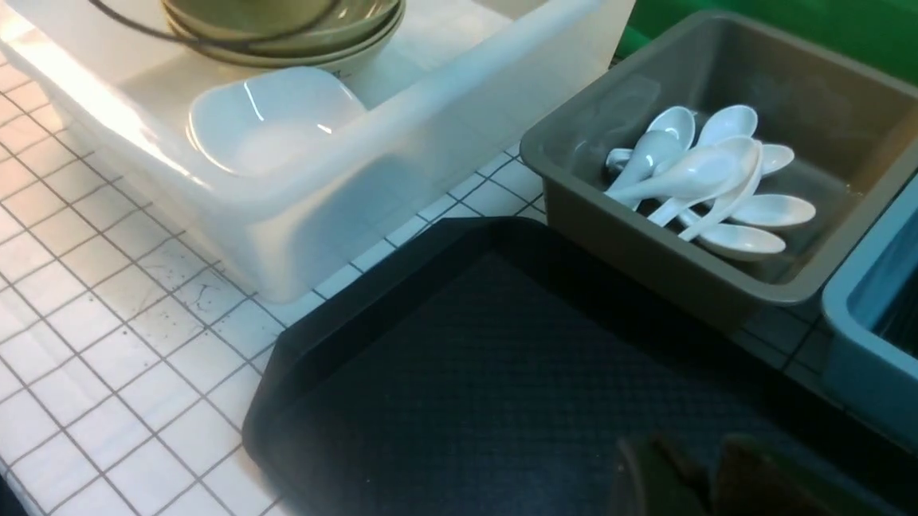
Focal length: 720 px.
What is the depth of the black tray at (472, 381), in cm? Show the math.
Real size ~ 39.3 cm
Edges: (254, 395), (815, 395)
Apparent size = 815 - 254 = 561 px
Depth = focal length * real size / apparent size = 720 * 39.3 / 561 = 50.4 cm
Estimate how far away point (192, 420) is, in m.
0.51
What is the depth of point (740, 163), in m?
0.60
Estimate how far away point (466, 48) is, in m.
0.79
